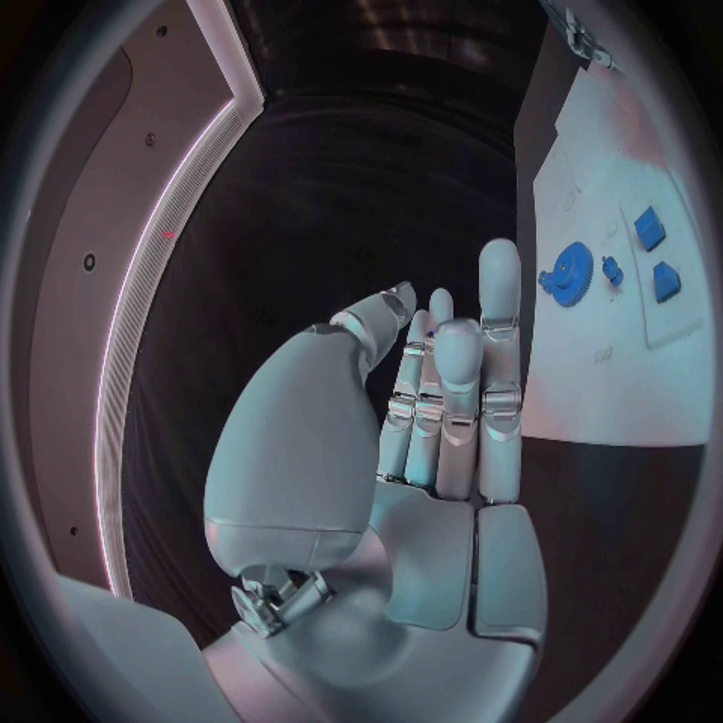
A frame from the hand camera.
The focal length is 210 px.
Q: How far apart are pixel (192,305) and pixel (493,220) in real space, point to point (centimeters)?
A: around 127.9 centimeters
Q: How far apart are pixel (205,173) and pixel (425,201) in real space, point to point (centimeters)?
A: around 126.1 centimeters
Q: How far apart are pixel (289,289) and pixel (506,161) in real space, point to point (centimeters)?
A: around 100.8 centimeters
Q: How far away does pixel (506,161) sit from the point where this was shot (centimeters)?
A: around 59.4 centimeters
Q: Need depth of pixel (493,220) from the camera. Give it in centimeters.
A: around 57.5 centimeters
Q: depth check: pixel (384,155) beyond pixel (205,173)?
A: no
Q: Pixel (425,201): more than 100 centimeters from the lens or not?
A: no
